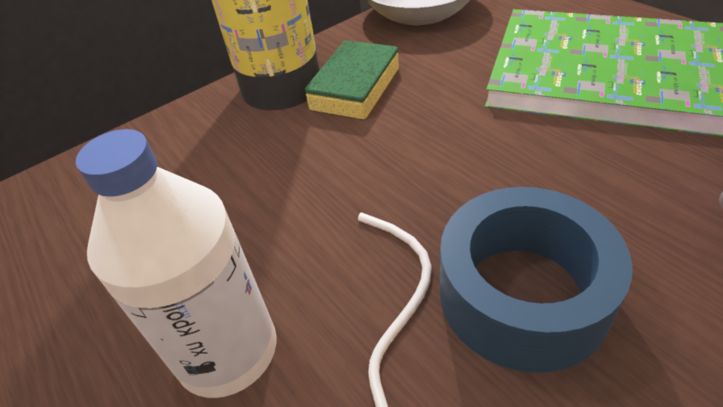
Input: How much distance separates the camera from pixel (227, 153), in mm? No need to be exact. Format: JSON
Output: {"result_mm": 491}
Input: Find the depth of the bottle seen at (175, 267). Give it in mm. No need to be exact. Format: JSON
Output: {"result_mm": 238}
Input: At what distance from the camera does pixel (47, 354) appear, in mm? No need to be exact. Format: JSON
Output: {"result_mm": 357}
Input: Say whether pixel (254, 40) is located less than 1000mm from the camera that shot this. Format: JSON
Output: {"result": true}
